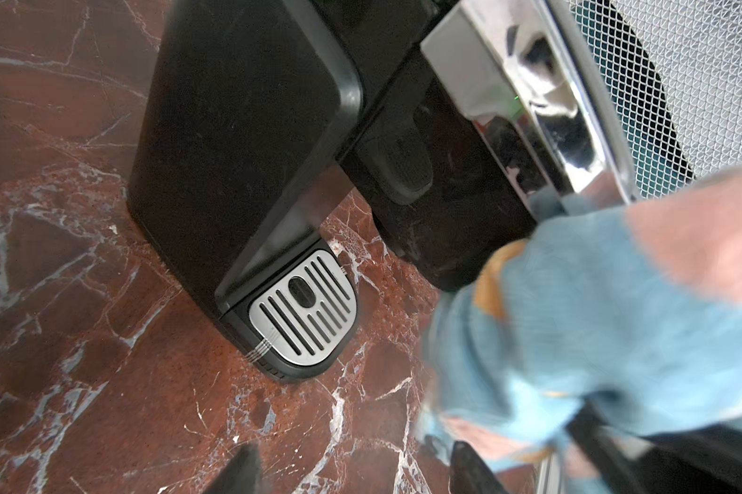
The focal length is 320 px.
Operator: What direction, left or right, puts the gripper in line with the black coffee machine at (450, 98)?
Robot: That's right.
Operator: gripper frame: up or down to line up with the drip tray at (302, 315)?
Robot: In the gripper frame, the vertical direction toward the drip tray at (302, 315) is down.
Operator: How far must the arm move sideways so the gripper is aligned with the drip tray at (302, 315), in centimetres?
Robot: Roughly 4.3 cm left for the drip tray at (302, 315).
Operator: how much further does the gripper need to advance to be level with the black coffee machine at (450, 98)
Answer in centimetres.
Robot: Around 5.1 cm forward.
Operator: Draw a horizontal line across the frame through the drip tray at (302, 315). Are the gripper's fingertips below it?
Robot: Yes.
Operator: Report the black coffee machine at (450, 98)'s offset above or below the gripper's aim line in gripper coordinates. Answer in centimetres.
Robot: The up/down offset of the black coffee machine at (450, 98) from the tool axis, in gripper coordinates, is 9.1 cm up.
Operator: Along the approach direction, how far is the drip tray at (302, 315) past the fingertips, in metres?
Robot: About 0.156 m along the axis.
